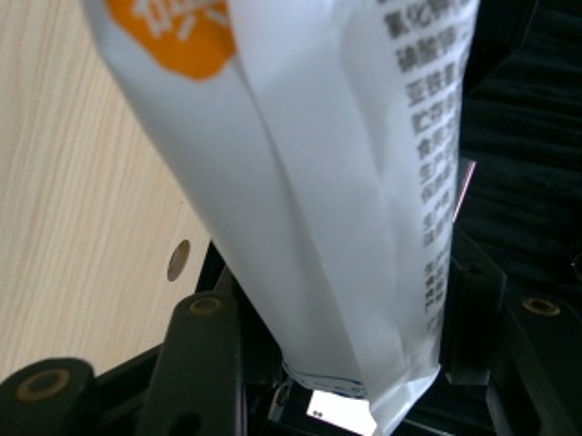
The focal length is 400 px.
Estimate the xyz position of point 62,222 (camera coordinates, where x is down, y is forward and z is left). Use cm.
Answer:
(0.3, 25.0, 14.0)

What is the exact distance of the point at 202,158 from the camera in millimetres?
50

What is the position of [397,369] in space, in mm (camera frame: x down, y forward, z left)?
(30, 78, -21)

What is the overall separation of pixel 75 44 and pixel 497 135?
2.652 m

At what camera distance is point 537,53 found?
2.350 m

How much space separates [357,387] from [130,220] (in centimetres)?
28.4

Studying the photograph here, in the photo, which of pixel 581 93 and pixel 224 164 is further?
pixel 581 93

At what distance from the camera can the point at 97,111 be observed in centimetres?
24.8

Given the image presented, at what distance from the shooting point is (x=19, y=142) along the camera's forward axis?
0.663 feet

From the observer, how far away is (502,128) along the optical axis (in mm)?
2411

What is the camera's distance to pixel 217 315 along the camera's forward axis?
0.240ft

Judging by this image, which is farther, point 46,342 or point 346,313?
point 46,342

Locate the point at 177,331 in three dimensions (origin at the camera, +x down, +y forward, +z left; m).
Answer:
(0.020, 0.069, 0.019)

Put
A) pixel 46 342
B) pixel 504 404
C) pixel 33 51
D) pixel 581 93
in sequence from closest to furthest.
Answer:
pixel 504 404
pixel 33 51
pixel 46 342
pixel 581 93

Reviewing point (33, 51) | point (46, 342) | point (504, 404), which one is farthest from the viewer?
point (46, 342)

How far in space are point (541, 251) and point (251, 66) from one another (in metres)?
2.873

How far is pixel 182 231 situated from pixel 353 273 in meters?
0.393

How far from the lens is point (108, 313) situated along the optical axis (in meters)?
0.336

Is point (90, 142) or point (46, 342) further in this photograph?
point (46, 342)

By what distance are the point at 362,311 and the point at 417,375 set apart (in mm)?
26

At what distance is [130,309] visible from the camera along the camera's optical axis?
0.372 metres

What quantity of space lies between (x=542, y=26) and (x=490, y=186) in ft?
3.379

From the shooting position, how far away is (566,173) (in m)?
2.376
